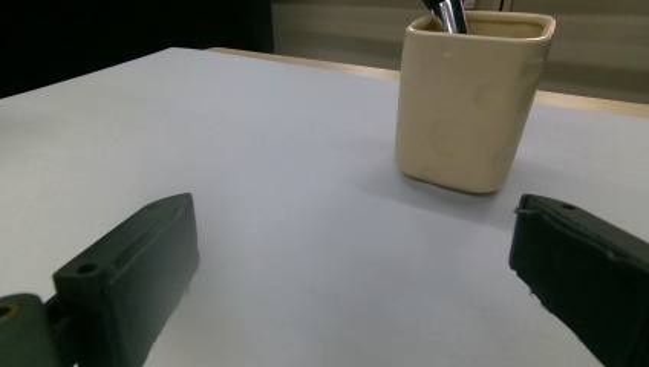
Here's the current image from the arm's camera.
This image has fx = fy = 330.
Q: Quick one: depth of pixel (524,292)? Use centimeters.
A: Roughly 17.4cm.
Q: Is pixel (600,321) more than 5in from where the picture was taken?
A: No
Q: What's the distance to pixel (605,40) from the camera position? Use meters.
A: It's about 1.120m away.
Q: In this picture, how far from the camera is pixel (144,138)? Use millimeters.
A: Maybe 344mm.
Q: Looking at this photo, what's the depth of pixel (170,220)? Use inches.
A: I'd say 3.0in.
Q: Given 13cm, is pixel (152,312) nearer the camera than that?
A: Yes
